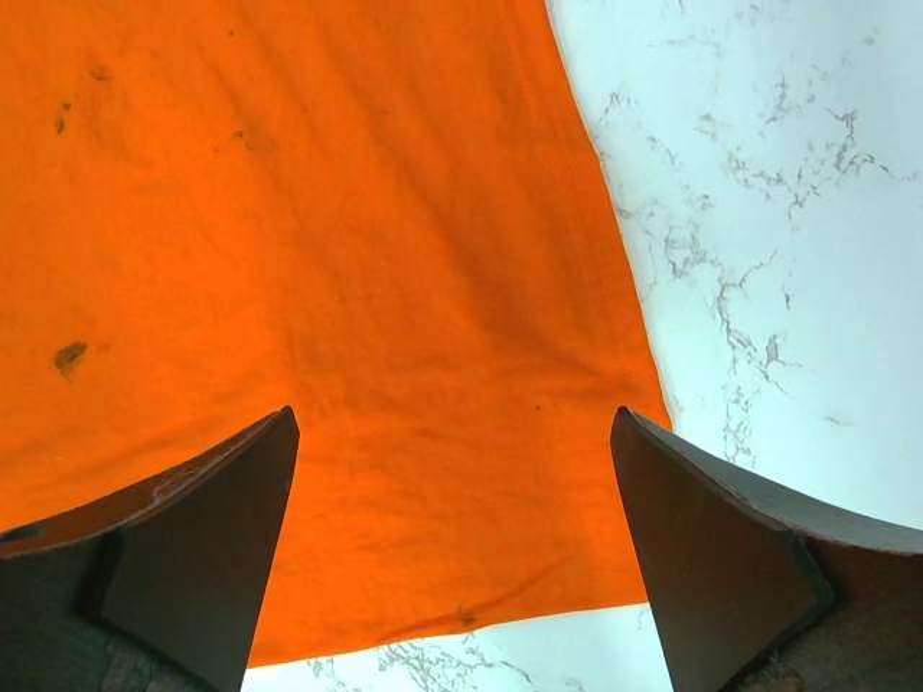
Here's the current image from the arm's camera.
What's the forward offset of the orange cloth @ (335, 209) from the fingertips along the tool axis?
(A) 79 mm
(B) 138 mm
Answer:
B
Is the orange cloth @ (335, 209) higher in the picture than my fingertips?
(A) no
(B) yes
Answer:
B
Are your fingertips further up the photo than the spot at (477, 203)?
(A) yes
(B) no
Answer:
B
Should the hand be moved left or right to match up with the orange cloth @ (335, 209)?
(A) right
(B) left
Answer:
B
